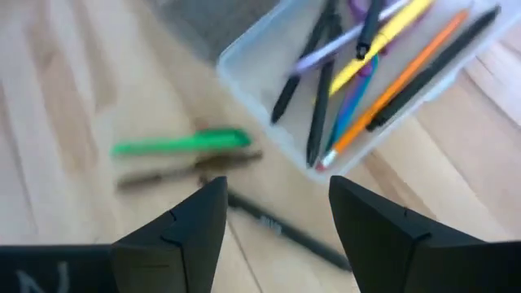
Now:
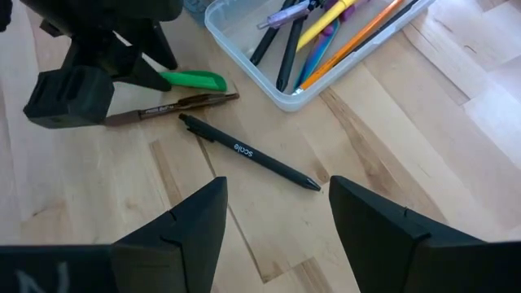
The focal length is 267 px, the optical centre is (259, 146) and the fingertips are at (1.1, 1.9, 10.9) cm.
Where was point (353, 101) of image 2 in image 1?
[398, 161]
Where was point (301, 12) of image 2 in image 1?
[332, 53]
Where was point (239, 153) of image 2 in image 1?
[266, 226]
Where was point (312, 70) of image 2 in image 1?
[346, 125]
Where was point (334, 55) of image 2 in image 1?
[374, 104]
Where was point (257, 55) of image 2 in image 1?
[280, 107]
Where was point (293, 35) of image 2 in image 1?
[323, 81]
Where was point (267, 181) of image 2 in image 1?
[297, 255]
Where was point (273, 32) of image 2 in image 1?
[297, 77]
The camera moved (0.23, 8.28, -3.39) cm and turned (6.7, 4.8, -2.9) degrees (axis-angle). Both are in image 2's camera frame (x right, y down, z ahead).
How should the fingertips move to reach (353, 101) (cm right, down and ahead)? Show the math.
In image 1: (398, 161)
Lens distortion: small
Without the rotation = (398, 161) rotated by (-6.7, -4.8, 2.9) degrees = (371, 198)
Shift in y = 198 - 101 = 97 px
Pixels from centre = 198 - 146 = 52 px
Depth = (focal length × move down - pixels from centre × move ahead) / shift = (267 × 8.28 - 52 × (-3.39)) / 97 = (2210.76 - (-176.28)) / 97 = 2387.04 / 97 = 24.6 cm
Right of the camera = (x - centre x) × depth / focal length = (353 - 259) × 24.6 / 267 = 8.7 cm
Down from the camera = (y - centre y) × depth / focal length = (101 - 146) × 24.6 / 267 = -4.1 cm
From the fingertips = (right, down, depth) - fingertips = (8.7, -4.1, 24.6) - (1.1, 1.9, 10.9) = (7.6, -6.0, 13.7) cm
Is that point where the fingertips would close? no
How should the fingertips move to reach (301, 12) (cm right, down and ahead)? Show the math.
In image 1: (332, 53)
Lens distortion: small
Without the rotation = (332, 53) rotated by (-6.7, -4.8, 2.9) degrees = (310, 91)
Shift in y = 91 - 12 = 79 px
Pixels from centre = 91 - 146 = -55 px
Depth = (focal length × move down - pixels from centre × move ahead) / shift = (267 × 8.28 - (-55) × (-3.39)) / 79 = (2210.76 - 186.45) / 79 = 2024.31 / 79 = 25.6 cm
Right of the camera = (x - centre x) × depth / focal length = (301 - 259) × 25.6 / 267 = 4.0 cm
Down from the camera = (y - centre y) × depth / focal length = (12 - 146) × 25.6 / 267 = -12.8 cm
From the fingertips = (right, down, depth) - fingertips = (4.0, -12.8, 25.6) - (1.1, 1.9, 10.9) = (2.9, -14.7, 14.7) cm
Is that point where the fingertips would close? no
